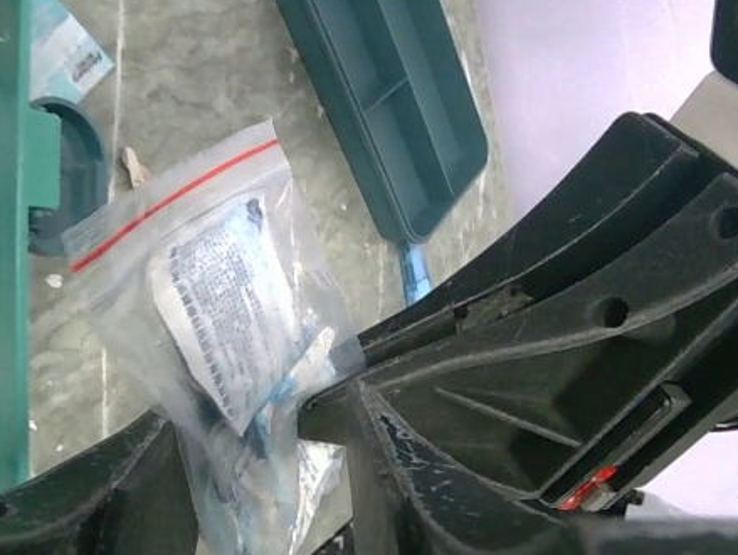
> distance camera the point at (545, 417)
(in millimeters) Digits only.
187
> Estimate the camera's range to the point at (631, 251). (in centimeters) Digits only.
16.7
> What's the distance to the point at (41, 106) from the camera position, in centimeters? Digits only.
19.2
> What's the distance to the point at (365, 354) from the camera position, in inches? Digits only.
6.7
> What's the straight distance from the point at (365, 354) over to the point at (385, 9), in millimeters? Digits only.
413
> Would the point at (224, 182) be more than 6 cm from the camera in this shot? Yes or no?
Yes.
